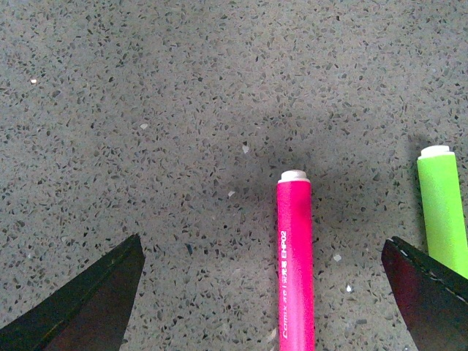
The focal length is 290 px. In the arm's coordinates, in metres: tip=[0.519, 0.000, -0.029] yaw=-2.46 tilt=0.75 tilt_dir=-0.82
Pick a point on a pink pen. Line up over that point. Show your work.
Pink pen: pixel (295, 263)
Going straight down, the gripper lands at: (255, 244)
Error right in the image ~ 0.017 m
Error up in the image ~ -0.007 m
Image right, in the arm's axes = (cos(yaw), sin(yaw)) = (cos(-2.46), sin(-2.46)) = (-0.777, -0.630)
Image up, in the arm's axes = (-sin(yaw), cos(yaw)) = (0.630, -0.777)
Move = error right * image right + error up * image up = 0.017 * (-0.777, -0.630) + (-0.007) * (0.630, -0.777) = (-0.018, -0.005) m
Goal = tip + move = (0.519, 0.000) + (-0.018, -0.005) = (0.501, -0.005) m
Distance to move = sqrt((-0.018)**2 + (-0.005)**2) = 0.019 m
Lined up before moving (within 0.02 m)? 0.019 < 0.02, so yes
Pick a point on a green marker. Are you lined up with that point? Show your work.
Green marker: pixel (443, 208)
Going straight down, the gripper lands at: (255, 244)
Error right in the image ~ 0.082 m
Error up in the image ~ 0.017 m
Image right, in the arm's axes = (cos(yaw), sin(yaw)) = (cos(-2.46), sin(-2.46)) = (-0.777, -0.630)
Image up, in the arm's axes = (-sin(yaw), cos(yaw)) = (0.630, -0.777)
Move = error right * image right + error up * image up = 0.082 * (-0.777, -0.630) + 0.017 * (0.630, -0.777) = (-0.053, -0.065) m
Goal = tip + move = (0.519, 0.000) + (-0.053, -0.065) = (0.466, -0.065) m
Distance to move = sqrt((-0.053)**2 + (-0.065)**2) = 0.084 m
Lined up (within 0.02 m)? 0.084 >= 0.02, so no
